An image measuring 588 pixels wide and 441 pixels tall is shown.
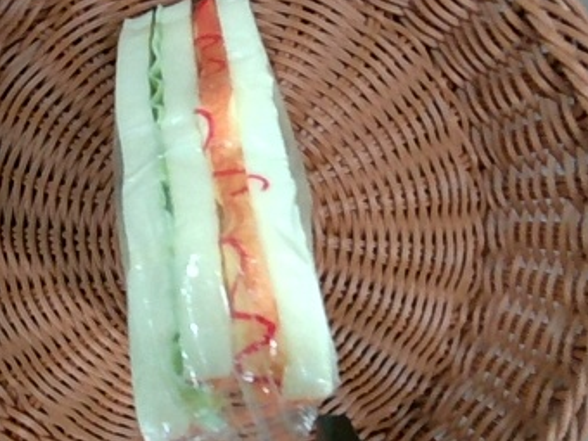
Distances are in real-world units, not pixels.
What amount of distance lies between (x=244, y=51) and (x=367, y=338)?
0.435ft

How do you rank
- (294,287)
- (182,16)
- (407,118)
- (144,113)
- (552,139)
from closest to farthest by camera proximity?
(294,287)
(144,113)
(182,16)
(552,139)
(407,118)

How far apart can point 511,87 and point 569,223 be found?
5.3 cm

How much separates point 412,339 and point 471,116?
9.3 centimetres

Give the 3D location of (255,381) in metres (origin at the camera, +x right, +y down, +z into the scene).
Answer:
(-0.009, 0.038, 0.160)

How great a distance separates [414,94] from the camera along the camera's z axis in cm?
26.6

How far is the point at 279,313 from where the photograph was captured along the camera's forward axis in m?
0.164

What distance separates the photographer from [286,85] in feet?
0.833

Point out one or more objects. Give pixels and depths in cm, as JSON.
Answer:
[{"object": "sandwich", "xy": [215, 225], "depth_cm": 17.2}]

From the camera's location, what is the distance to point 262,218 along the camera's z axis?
17.3cm

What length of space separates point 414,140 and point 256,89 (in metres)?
0.091

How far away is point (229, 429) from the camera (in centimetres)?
16.4

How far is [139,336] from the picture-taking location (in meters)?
0.165

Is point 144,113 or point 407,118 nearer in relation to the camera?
point 144,113

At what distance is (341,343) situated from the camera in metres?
0.282

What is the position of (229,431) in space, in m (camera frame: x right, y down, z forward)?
(-0.016, 0.051, 0.164)

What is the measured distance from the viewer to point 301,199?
0.191m

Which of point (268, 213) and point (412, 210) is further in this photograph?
point (412, 210)
